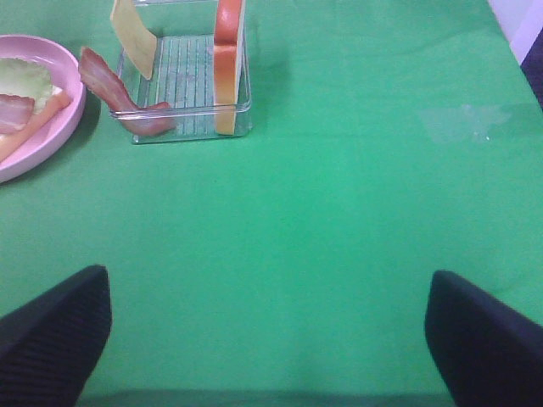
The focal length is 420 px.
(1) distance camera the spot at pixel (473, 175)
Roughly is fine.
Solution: 41 centimeters
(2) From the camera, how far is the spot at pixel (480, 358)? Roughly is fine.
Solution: 10 centimeters
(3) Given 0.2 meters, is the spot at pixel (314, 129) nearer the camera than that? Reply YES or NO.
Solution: NO
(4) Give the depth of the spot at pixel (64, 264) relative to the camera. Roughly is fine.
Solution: 36 centimeters
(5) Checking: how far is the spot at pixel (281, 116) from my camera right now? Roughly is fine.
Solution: 45 centimeters
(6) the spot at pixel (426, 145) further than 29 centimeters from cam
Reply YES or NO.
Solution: YES
